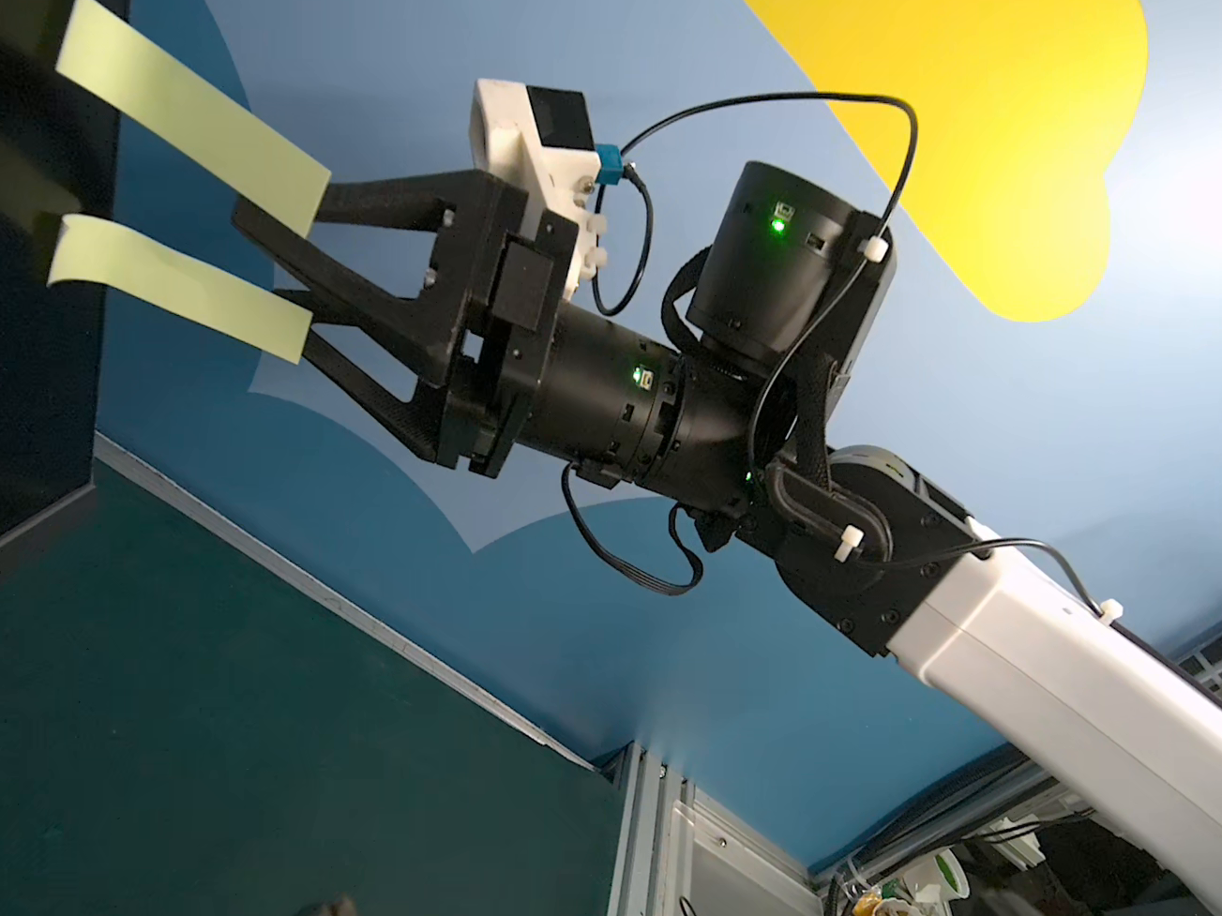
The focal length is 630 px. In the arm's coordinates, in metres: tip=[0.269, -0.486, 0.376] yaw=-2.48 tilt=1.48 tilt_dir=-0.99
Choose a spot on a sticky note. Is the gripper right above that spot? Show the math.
Sticky note: pixel (107, 253)
Going straight down, the gripper lands: below the picture
Gap right in the picture ≈ -0.164 m
Gap up in the picture ≈ 0.146 m
Picture right, in the arm's axes = (cos(yaw), sin(yaw)) = (cos(-2.48), sin(-2.48)) = (-0.789, -0.614)
Picture up, in the arm's axes = (-sin(yaw), cos(yaw)) = (0.614, -0.789)
Move = gap right × picture right + gap up × picture up = -0.164 × (-0.789, -0.614) + 0.146 × (0.614, -0.789) = (0.219, -0.014) m
Target = tip + move = (0.269, -0.486) + (0.219, -0.014) = (0.488, -0.500) m
Length of the move = √(0.219² + (-0.014)²) = 0.219 m
Lined up (within 0.02 m)? 0.219 ≥ 0.02, so no
